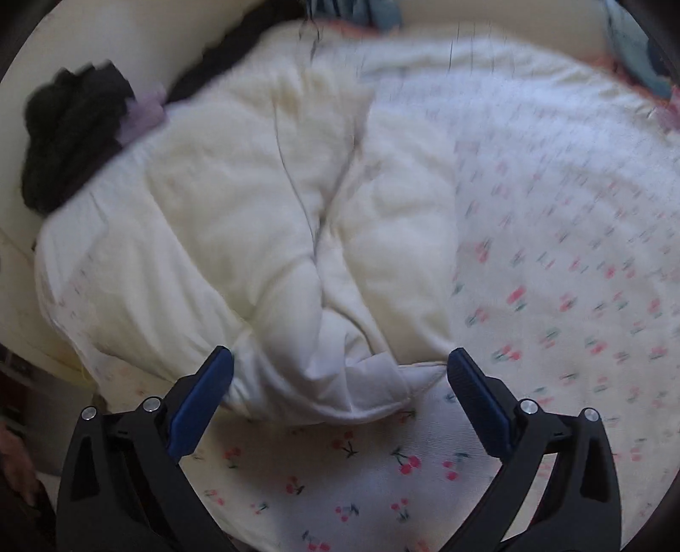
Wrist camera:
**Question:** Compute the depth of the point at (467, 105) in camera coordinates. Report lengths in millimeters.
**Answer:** The camera is 324 mm from the point at (467, 105).

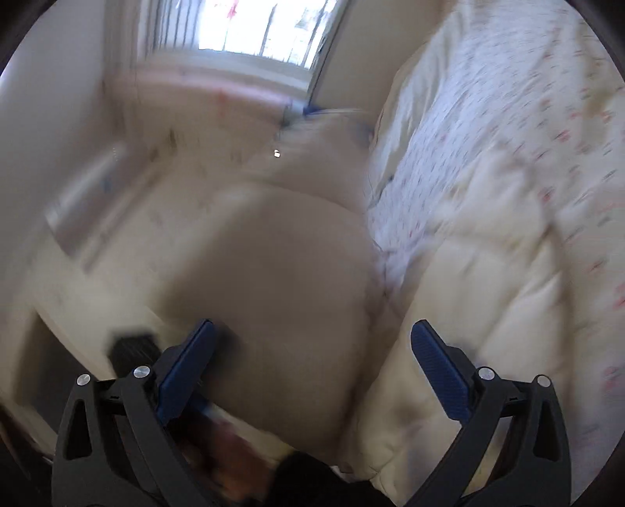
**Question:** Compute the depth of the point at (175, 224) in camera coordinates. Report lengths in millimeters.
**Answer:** The camera is 1308 mm from the point at (175, 224).

